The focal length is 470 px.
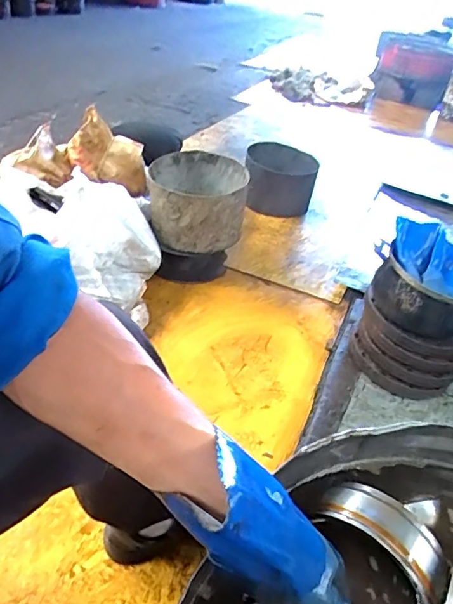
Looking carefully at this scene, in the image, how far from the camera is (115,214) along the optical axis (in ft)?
3.97

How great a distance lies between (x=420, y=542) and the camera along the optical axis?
45.6cm

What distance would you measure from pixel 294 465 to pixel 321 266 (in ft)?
3.64

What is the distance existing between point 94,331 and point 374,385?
0.89m

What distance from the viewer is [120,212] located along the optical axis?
4.000ft

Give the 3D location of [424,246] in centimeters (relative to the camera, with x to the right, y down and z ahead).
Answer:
(45.7, -12.8, 108.3)

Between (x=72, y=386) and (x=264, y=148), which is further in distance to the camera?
(x=264, y=148)

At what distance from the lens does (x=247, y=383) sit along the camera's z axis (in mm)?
1129

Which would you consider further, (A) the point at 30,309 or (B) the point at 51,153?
(B) the point at 51,153

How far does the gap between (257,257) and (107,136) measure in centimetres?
59.2

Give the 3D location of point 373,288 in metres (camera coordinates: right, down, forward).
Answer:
(0.346, -0.031, 1.107)

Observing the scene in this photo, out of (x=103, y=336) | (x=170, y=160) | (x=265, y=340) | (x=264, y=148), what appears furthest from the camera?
(x=264, y=148)

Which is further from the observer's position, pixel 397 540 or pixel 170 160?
pixel 170 160

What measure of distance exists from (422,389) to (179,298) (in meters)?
0.69

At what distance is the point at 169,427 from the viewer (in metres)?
0.36

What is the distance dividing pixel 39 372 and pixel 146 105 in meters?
2.37

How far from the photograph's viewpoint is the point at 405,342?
1044 millimetres

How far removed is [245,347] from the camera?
122.1 cm

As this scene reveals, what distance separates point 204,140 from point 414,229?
1473mm

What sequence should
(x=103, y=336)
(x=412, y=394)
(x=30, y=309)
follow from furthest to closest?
(x=412, y=394) > (x=103, y=336) > (x=30, y=309)

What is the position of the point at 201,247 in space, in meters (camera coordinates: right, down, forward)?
(-0.071, -0.153, 1.328)

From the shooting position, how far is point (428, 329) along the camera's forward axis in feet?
3.31

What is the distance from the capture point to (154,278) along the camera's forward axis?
1.40 metres
